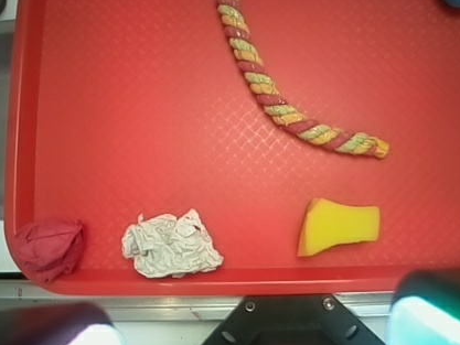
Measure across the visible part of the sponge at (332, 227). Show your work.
Physical size ≈ 5.5 cm
Edges: (302, 227), (380, 227)
Size in pixels = 380 − 302 = 78 px
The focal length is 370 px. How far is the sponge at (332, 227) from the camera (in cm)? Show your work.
Depth = focal length × physical size / size in pixels = 370 × 5.5 / 78 = 26.1 cm
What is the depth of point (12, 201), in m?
0.27
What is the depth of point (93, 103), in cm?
28.9
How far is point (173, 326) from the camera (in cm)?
28.0
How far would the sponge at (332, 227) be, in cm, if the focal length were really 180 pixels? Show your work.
Depth = focal length × physical size / size in pixels = 180 × 5.5 / 78 = 12.7 cm
